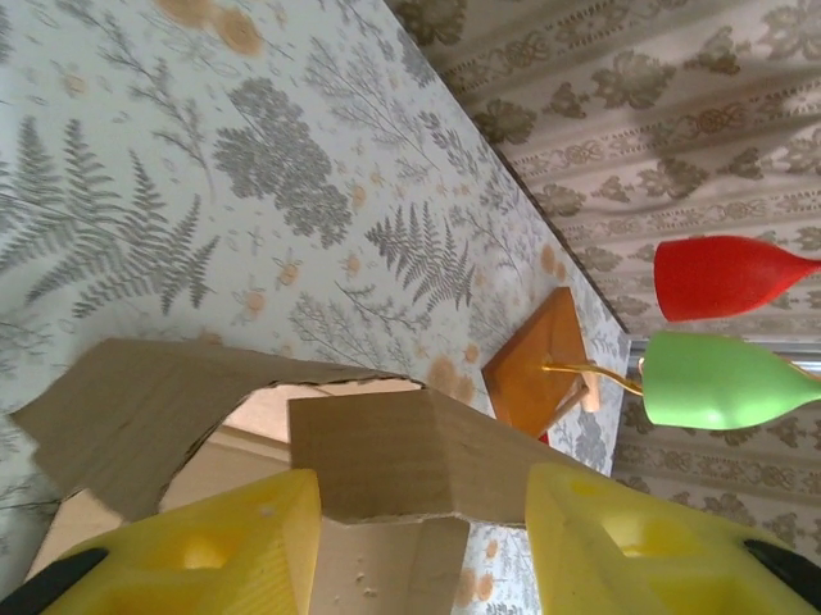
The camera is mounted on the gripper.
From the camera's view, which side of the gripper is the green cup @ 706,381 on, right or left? right
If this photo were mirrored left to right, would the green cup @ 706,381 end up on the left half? yes
